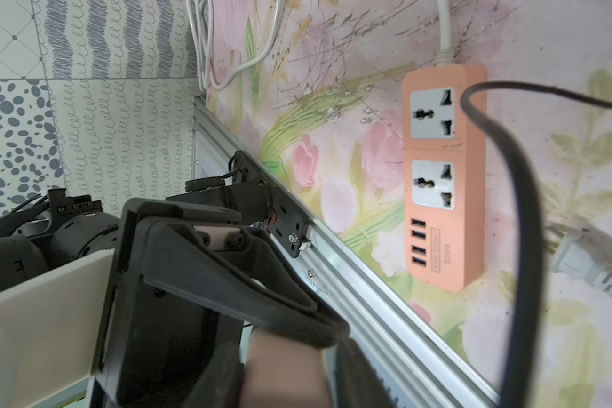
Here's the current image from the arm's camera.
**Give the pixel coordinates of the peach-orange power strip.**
[443, 174]

